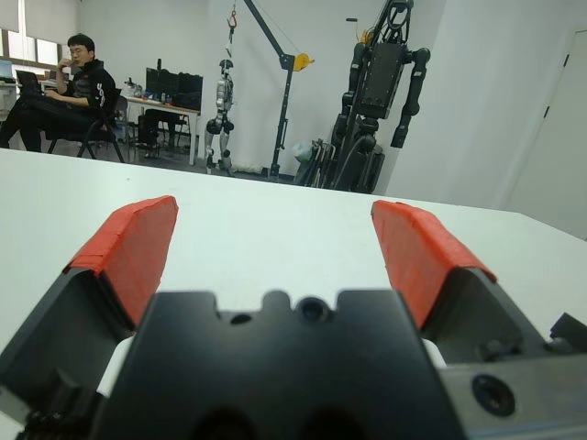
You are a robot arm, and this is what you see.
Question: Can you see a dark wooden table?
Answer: no

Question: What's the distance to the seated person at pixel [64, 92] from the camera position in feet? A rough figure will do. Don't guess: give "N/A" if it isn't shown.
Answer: 7 feet

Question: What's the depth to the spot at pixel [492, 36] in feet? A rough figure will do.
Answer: 7 feet

